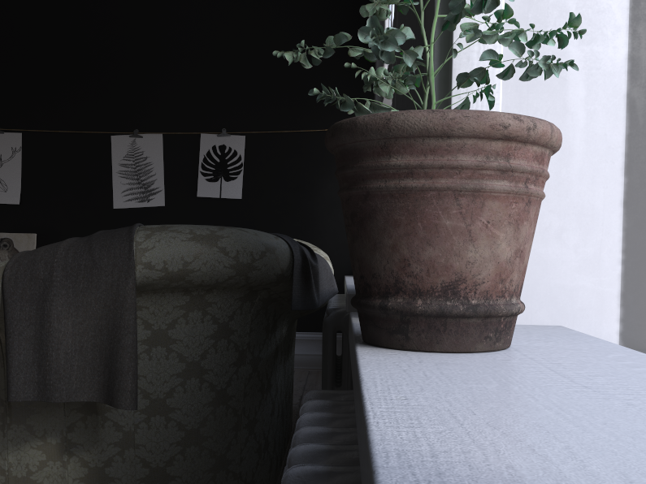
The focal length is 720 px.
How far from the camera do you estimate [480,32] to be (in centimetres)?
120

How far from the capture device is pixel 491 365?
0.94 metres

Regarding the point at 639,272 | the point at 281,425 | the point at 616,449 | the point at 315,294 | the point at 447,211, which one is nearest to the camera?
the point at 616,449

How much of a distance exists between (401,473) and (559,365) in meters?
0.55

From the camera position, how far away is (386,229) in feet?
3.43

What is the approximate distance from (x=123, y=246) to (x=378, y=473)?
1.88 m

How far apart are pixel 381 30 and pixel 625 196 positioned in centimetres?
78

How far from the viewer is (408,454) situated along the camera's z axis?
0.51m

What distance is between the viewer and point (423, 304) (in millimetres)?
1032

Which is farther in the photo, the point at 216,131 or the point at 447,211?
the point at 216,131

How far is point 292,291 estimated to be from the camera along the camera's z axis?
2.57 metres

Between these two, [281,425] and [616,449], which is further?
[281,425]

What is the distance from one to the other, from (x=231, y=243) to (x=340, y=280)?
419cm

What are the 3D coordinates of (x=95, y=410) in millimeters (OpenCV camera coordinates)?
(-762, 565, 2410)

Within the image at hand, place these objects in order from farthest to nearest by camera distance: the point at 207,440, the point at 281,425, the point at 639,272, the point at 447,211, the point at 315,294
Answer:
the point at 281,425, the point at 315,294, the point at 207,440, the point at 639,272, the point at 447,211

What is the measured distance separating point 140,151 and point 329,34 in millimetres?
1997

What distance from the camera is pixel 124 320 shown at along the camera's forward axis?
2.19 m

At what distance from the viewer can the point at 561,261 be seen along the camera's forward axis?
151 centimetres

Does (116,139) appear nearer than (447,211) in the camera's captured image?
No

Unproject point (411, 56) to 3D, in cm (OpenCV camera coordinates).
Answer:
(13, -27, 107)

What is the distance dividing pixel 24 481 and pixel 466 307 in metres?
1.97

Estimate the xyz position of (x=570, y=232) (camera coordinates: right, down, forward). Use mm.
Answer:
(523, -20, 1512)

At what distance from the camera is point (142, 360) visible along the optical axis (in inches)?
95.4
